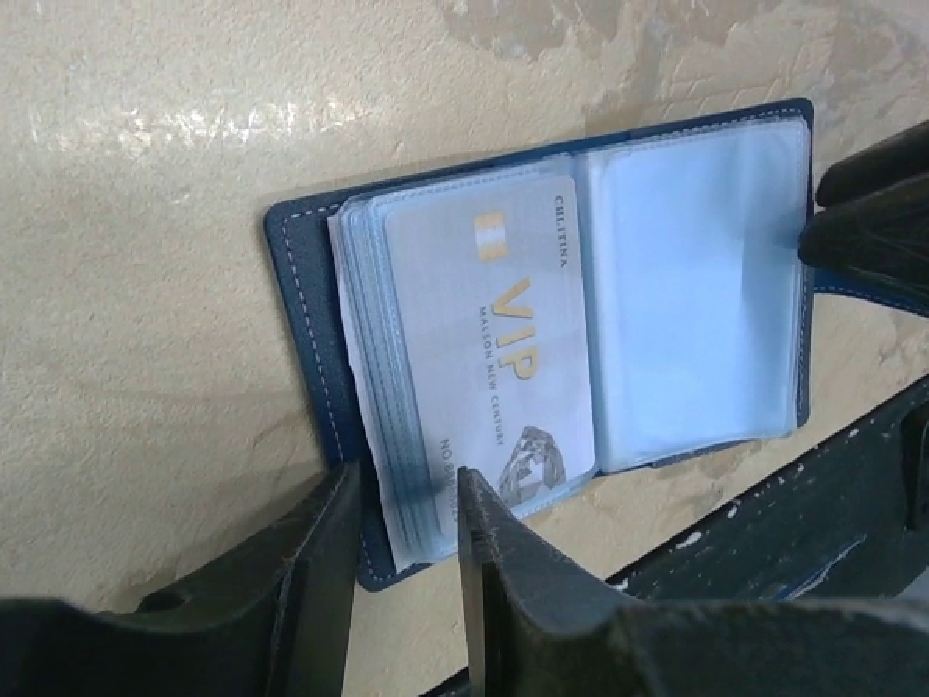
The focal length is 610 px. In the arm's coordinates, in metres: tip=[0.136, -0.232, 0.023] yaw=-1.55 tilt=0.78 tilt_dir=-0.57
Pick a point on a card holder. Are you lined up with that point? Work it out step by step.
Card holder: at (296, 229)
Going straight down, the gripper lands at: (400, 475)
Gap right in the picture ≈ -0.023 m
Gap up in the picture ≈ 0.058 m
Picture right, in the arm's axes = (cos(yaw), sin(yaw)) = (cos(-1.55), sin(-1.55)) = (0.021, -1.000)
Picture up, in the arm's axes = (-sin(yaw), cos(yaw)) = (1.000, 0.021)
Move = gap right * picture right + gap up * picture up = -0.023 * (0.021, -1.000) + 0.058 * (1.000, 0.021) = (0.058, 0.024) m
Goal = tip + move = (0.136, -0.232) + (0.058, 0.024) = (0.194, -0.208) m
Distance to move = sqrt(0.058^2 + 0.024^2) = 0.063 m
Lined up (within 0.02 m)? 0.063 >= 0.02, so no
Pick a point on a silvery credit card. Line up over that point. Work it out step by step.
Silvery credit card: at (487, 264)
Going straight down, the gripper lands at: (400, 475)
Gap right in the picture ≈ 0.021 m
Gap up in the picture ≈ 0.052 m
Picture right, in the arm's axes = (cos(yaw), sin(yaw)) = (cos(-1.55), sin(-1.55)) = (0.021, -1.000)
Picture up, in the arm's axes = (-sin(yaw), cos(yaw)) = (1.000, 0.021)
Move = gap right * picture right + gap up * picture up = 0.021 * (0.021, -1.000) + 0.052 * (1.000, 0.021) = (0.052, -0.020) m
Goal = tip + move = (0.136, -0.232) + (0.052, -0.020) = (0.188, -0.252) m
Distance to move = sqrt(0.052^2 + (-0.020)^2) = 0.056 m
Lined up before the move (within 0.02 m)? 0.056 >= 0.02, so no
